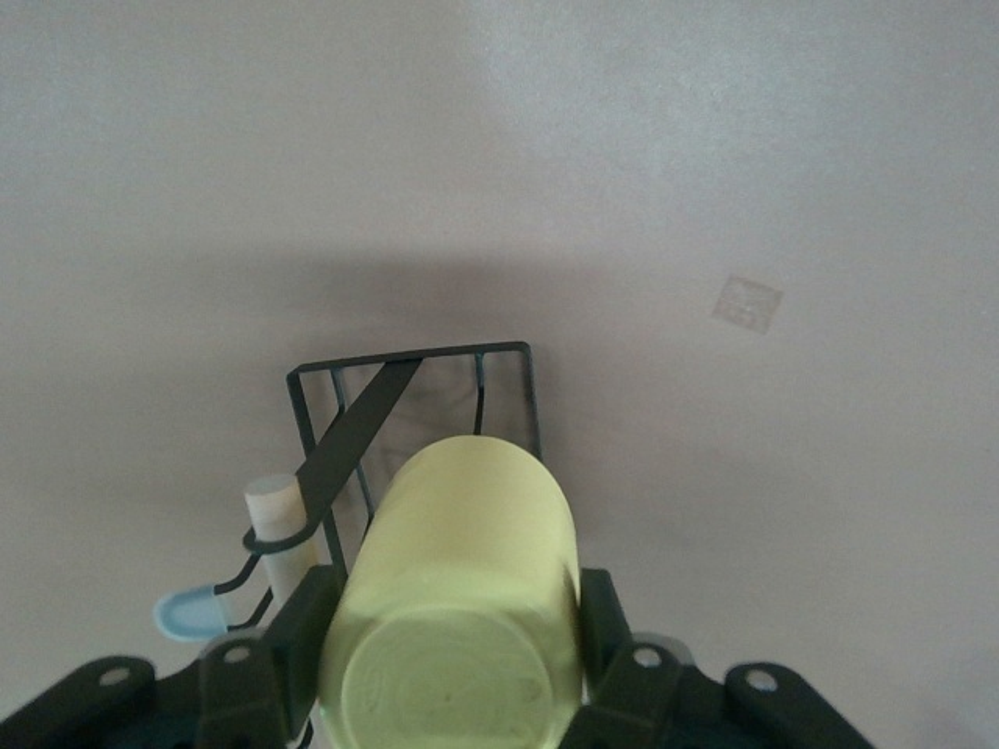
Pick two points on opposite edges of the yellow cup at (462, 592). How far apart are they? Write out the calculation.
Real size ~ 5.6 cm
Opposite edges: (344, 592), (579, 592)
Size in pixels = 579 - 344 = 235 px
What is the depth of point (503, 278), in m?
0.310
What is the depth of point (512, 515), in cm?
15.5
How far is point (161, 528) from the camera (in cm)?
37.4
